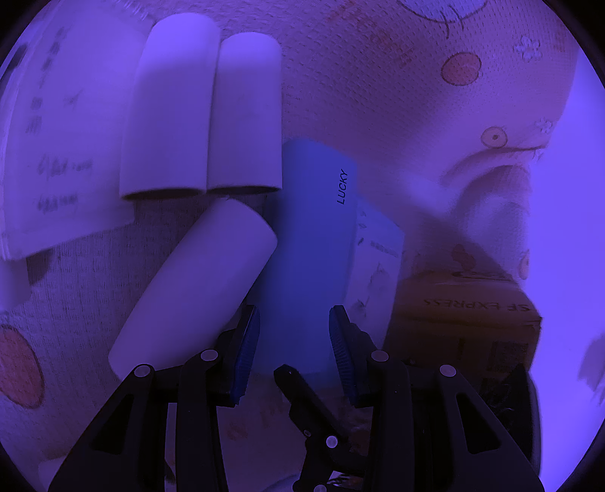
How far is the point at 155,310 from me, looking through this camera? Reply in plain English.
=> Somewhere near 82 mm.
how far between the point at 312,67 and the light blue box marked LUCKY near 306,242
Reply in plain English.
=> That's roughly 136 mm.
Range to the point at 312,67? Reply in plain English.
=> Around 139 mm.
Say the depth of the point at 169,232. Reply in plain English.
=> It's roughly 110 mm from the lens.
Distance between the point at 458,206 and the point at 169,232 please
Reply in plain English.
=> That's roughly 442 mm.
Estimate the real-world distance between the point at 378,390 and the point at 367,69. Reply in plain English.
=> The distance is about 225 mm.
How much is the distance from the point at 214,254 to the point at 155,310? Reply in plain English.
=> Roughly 36 mm in a straight line.
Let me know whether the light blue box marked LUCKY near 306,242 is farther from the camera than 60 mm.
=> Yes
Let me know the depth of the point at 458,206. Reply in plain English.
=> It's roughly 351 mm from the lens.
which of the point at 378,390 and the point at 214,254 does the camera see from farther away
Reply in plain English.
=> The point at 214,254 is more distant.
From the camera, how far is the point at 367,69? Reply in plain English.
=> Around 151 mm.
